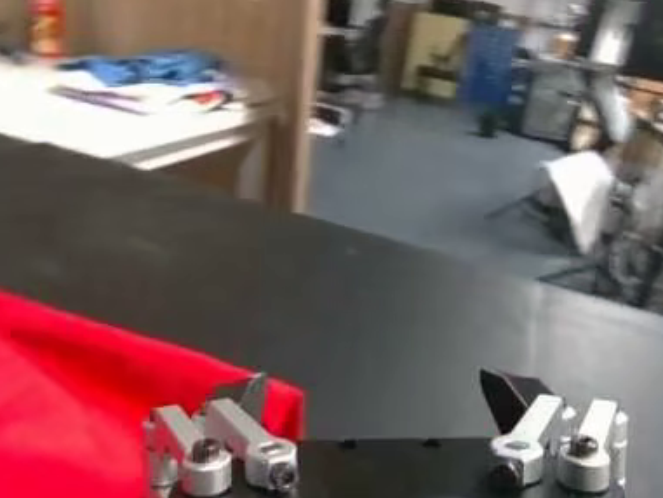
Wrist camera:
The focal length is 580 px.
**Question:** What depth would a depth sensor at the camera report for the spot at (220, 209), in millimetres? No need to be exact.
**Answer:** Roughly 578 millimeters.

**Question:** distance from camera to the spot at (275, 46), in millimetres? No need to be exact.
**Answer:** Roughly 1391 millimeters.

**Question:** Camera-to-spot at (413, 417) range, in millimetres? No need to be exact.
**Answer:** Roughly 324 millimeters.

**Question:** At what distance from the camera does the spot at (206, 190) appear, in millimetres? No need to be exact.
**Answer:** Roughly 626 millimeters.

